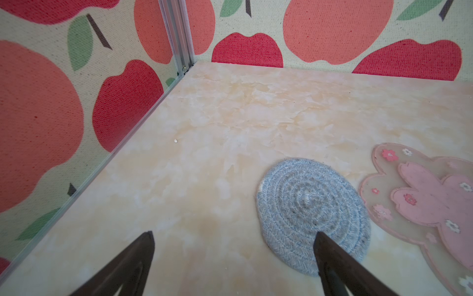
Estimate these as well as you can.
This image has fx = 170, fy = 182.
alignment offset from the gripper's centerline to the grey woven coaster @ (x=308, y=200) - 7.8 cm right, then 3.5 cm down.
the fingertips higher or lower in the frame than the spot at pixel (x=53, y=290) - Higher.
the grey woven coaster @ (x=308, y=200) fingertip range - 10.7 cm.
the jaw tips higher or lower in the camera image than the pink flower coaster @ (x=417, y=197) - Lower.
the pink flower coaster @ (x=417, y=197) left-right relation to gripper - Right.
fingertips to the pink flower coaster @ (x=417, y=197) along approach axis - 6.5 cm.
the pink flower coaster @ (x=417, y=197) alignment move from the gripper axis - 19.1 cm right, then 3.3 cm down.
